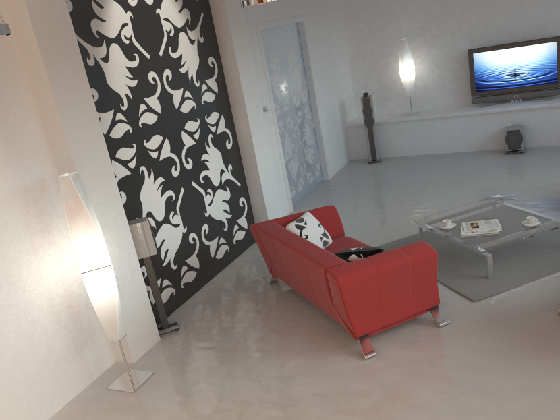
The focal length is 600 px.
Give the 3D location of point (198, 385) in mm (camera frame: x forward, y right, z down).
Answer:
(4630, -635, 1375)

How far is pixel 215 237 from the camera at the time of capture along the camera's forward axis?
6716mm

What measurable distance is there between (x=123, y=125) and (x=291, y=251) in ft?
6.26

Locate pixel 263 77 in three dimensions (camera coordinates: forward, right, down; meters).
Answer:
(7.84, -0.22, -1.73)

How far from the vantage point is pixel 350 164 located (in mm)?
10377

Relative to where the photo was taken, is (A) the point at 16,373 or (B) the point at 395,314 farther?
(B) the point at 395,314

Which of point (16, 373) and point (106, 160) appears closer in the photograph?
point (16, 373)

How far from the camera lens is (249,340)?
518 cm

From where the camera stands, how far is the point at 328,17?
989cm

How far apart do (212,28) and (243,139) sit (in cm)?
130

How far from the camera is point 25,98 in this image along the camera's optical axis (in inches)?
176

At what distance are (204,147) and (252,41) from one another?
6.06 feet

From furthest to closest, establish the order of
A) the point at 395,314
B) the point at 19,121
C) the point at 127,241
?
the point at 127,241 → the point at 395,314 → the point at 19,121

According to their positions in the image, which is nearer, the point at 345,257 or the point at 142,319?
the point at 345,257

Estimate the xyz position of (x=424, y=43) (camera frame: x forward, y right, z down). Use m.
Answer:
(10.09, 2.40, -2.78)

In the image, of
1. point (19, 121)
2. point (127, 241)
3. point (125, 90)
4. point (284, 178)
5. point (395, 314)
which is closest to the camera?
point (19, 121)

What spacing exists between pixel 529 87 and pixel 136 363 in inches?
292

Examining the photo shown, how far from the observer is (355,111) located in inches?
432

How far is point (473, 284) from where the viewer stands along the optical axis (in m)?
5.39

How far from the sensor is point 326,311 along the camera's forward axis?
5.03m

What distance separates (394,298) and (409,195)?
3689mm

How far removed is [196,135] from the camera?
21.1 ft

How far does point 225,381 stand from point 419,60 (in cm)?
735
